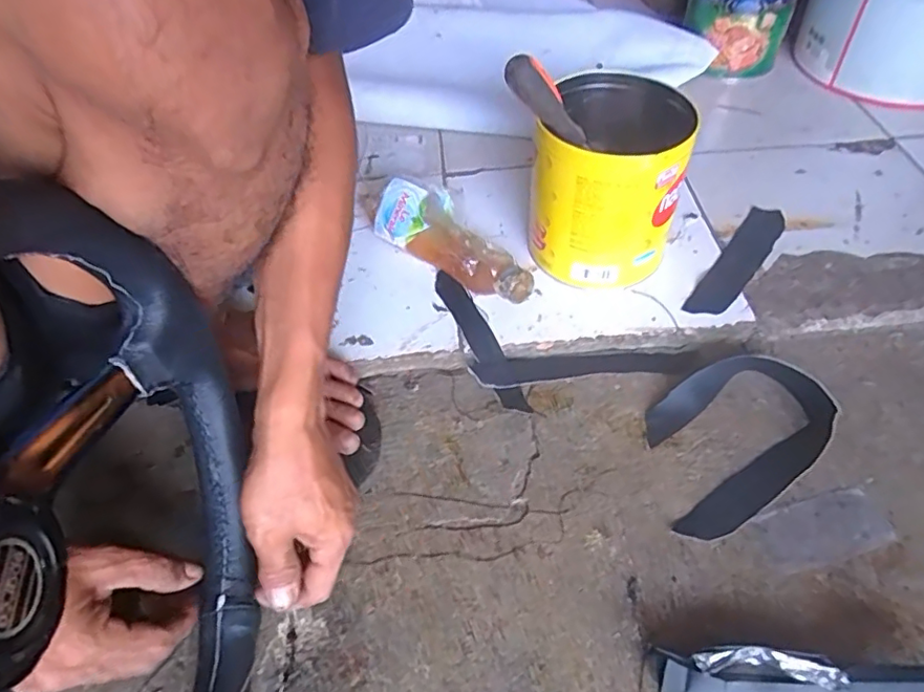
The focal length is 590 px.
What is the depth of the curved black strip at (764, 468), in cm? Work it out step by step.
Endpoints: (671, 528), (830, 396)
True size: about 18.1 cm
Size in the image = sqrt((830 - 671)^2 + (528 - 396)^2) = 207 px
Depth = focal length * true size / size in the image = 590 * 18.1 / 207 = 51.6 cm
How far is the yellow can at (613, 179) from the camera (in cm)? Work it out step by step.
Endpoints: (613, 72), (613, 288)
True size: about 22.0 cm
Size in the image = 288 - 72 = 216 px
Depth = focal length * true size / size in the image = 590 * 22.0 / 216 = 60.1 cm
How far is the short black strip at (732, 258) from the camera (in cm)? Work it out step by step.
Endpoints: (775, 209), (700, 313)
True size: about 14.1 cm
Size in the image = sqrt((775 - 700)^2 + (313 - 209)^2) = 128 px
Depth = focal length * true size / size in the image = 590 * 14.1 / 128 = 65.0 cm
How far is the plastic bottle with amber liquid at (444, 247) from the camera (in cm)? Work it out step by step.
Endpoints: (380, 194), (533, 286)
True size: about 19.0 cm
Size in the image = sqrt((533 - 380)^2 + (286 - 194)^2) = 179 px
Depth = focal length * true size / size in the image = 590 * 19.0 / 179 = 62.6 cm
